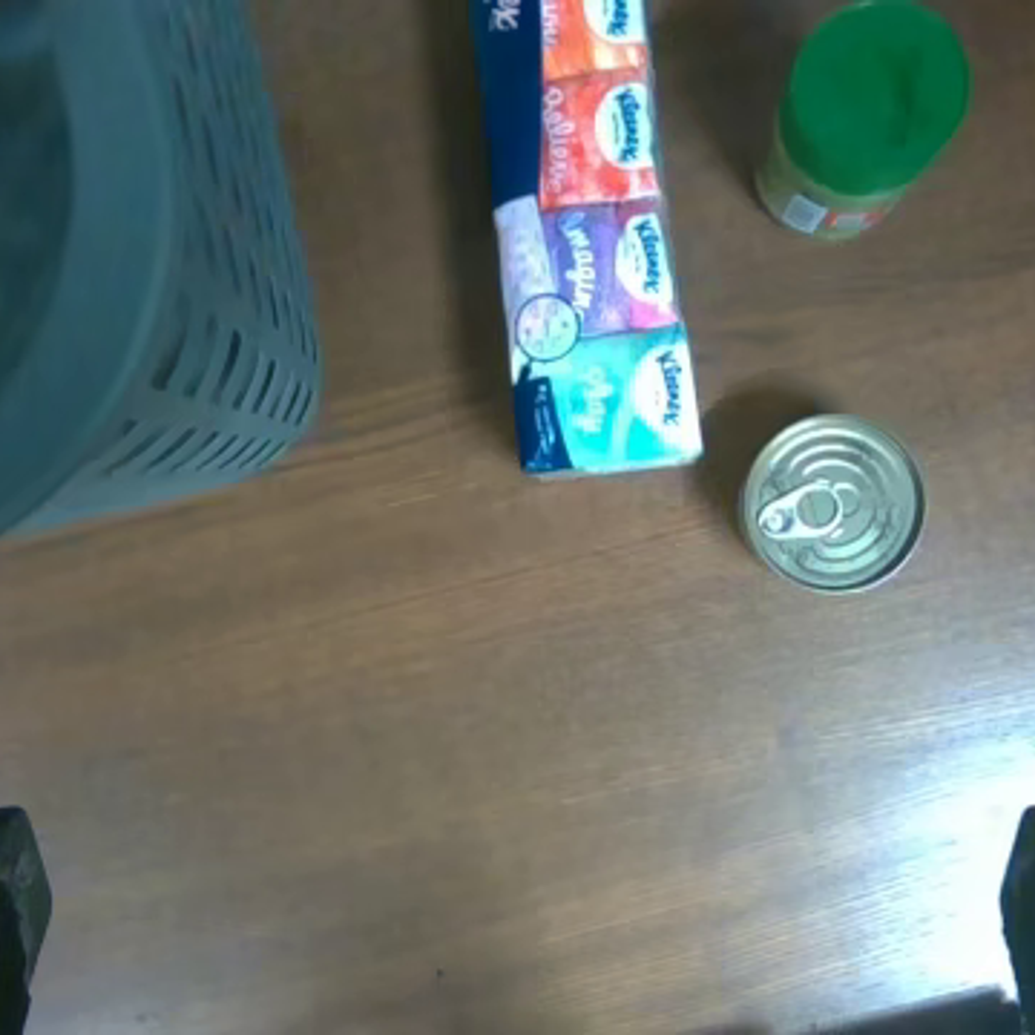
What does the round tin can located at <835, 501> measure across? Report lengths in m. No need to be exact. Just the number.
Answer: 0.08
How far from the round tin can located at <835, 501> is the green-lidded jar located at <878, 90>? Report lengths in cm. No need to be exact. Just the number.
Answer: 16
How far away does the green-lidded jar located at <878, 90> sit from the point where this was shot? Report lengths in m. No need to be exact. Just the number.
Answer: 0.35
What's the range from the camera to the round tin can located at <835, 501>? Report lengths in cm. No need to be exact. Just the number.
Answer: 40
